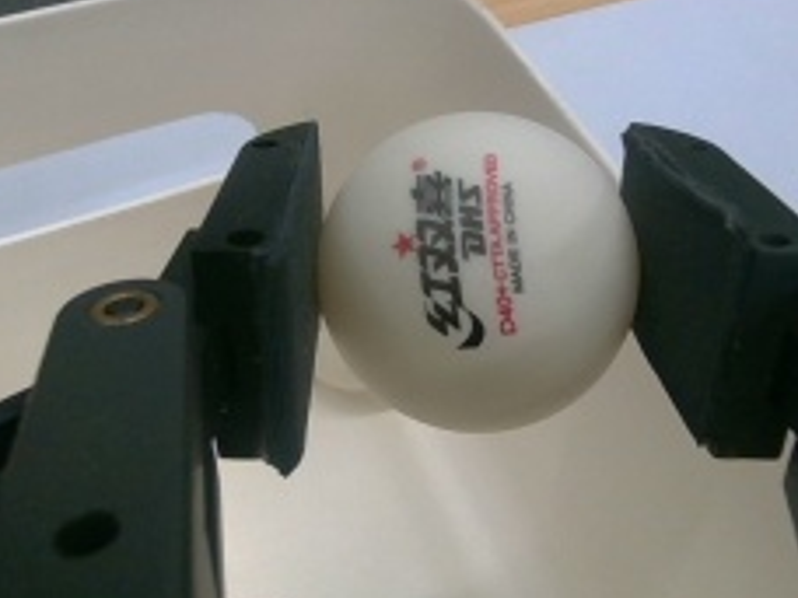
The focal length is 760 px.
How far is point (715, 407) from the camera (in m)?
0.086
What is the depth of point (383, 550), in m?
0.239
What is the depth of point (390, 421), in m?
0.262
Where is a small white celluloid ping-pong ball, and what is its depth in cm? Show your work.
Pixel: (477, 267)
Edges: (323, 272), (635, 272)
Span in the image = 635 - 323 = 312 px
True span ≈ 4.3 cm
Depth = focal length × true span / span in the image = 760 × 4.3 / 312 = 10.5 cm
